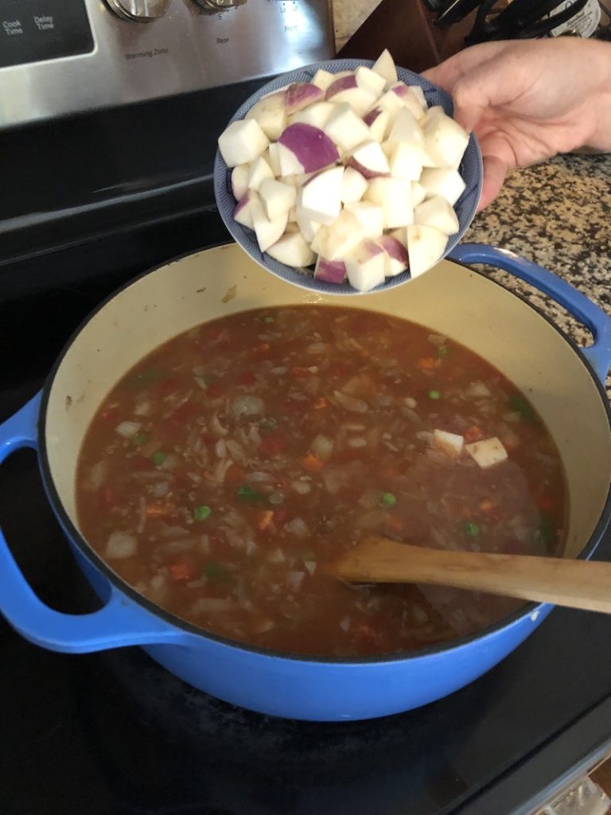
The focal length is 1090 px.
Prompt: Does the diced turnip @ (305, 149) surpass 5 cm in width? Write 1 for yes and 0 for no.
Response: 0

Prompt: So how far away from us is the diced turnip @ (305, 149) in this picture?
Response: 61.8 cm

